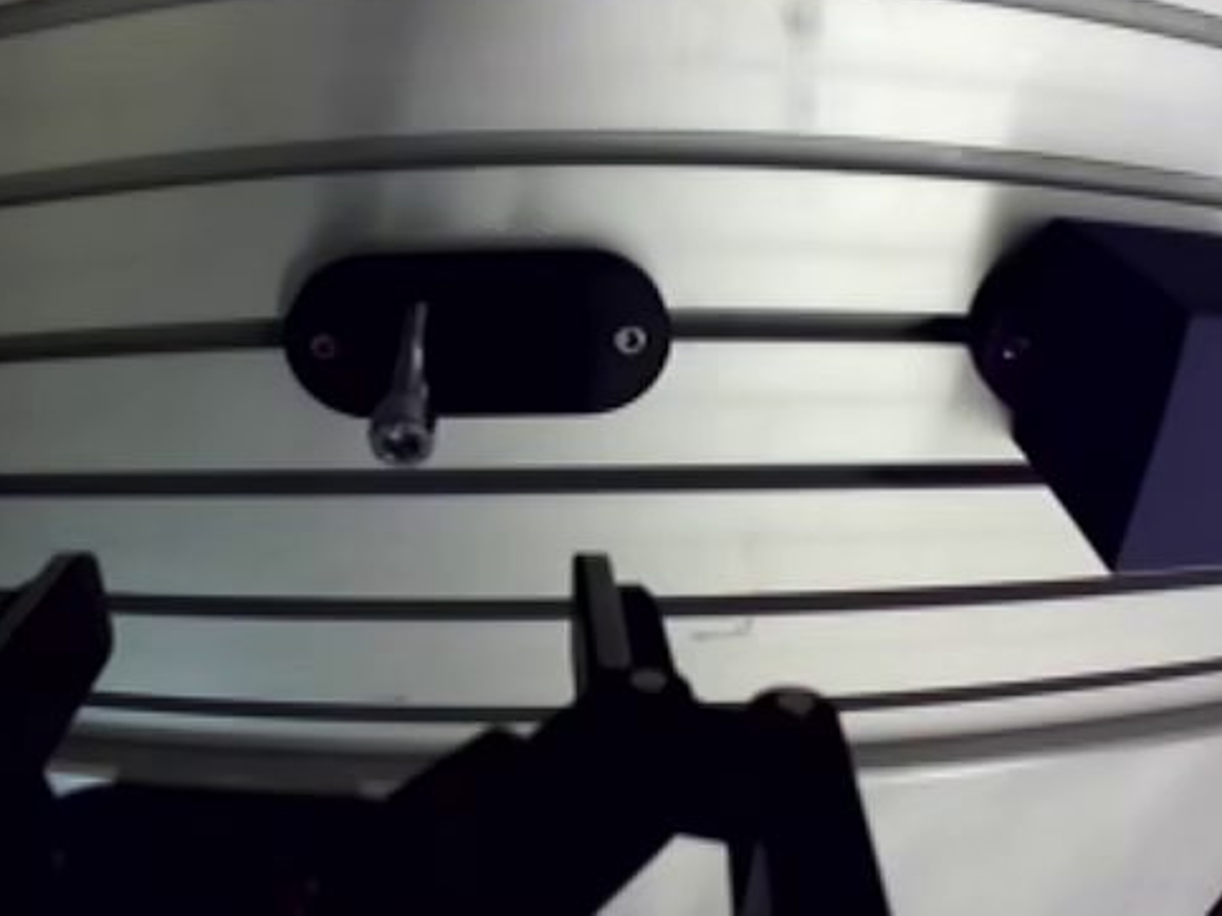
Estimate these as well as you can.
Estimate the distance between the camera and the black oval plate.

approx. 0.25 metres

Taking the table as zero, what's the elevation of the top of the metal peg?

approx. 0.06 metres

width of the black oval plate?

approx. 0.04 metres

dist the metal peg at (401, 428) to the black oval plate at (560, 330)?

approx. 0.05 metres

